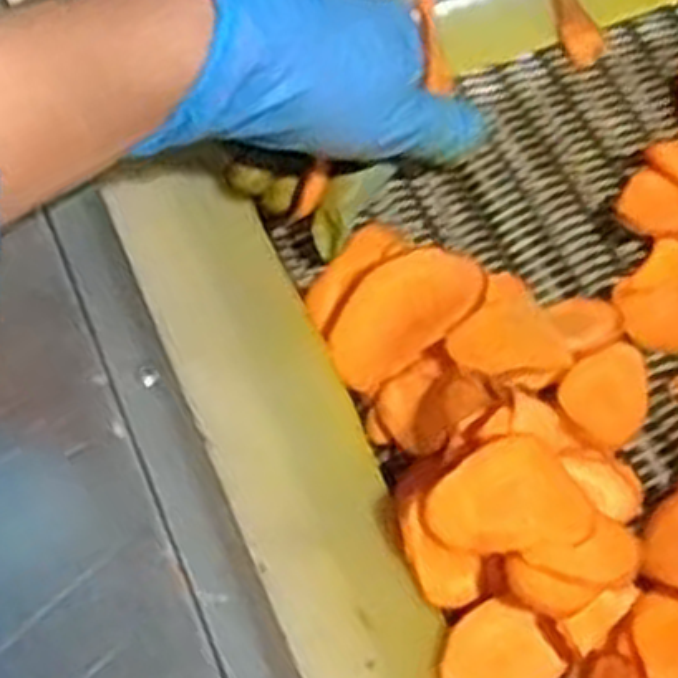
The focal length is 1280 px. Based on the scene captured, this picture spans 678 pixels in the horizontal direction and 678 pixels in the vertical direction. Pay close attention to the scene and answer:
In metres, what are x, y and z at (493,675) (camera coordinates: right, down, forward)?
(0.048, 0.105, 0.392)

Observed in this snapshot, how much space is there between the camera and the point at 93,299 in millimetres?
429

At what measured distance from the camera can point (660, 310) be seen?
0.465 m

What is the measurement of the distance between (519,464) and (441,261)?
10.7 centimetres

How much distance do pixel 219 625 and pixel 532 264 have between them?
20.1cm

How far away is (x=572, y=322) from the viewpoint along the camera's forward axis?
0.465 meters

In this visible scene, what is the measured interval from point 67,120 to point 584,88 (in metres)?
0.235

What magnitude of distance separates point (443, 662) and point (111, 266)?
17.4cm

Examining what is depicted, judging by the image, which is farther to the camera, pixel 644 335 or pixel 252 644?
pixel 644 335

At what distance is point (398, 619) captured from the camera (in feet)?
1.302

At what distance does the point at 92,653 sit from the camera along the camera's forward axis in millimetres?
367

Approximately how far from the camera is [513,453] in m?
0.401

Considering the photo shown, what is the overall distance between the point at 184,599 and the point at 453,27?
274mm

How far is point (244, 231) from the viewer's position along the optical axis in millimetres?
491

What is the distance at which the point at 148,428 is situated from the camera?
1.327 ft

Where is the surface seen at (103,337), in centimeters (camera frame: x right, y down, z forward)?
(-7.5, 0.0, 42.1)

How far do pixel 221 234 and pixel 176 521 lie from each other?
0.137 metres

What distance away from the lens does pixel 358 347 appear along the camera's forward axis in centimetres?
46.7

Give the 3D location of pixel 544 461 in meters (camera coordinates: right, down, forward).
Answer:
(0.066, 0.040, 0.409)
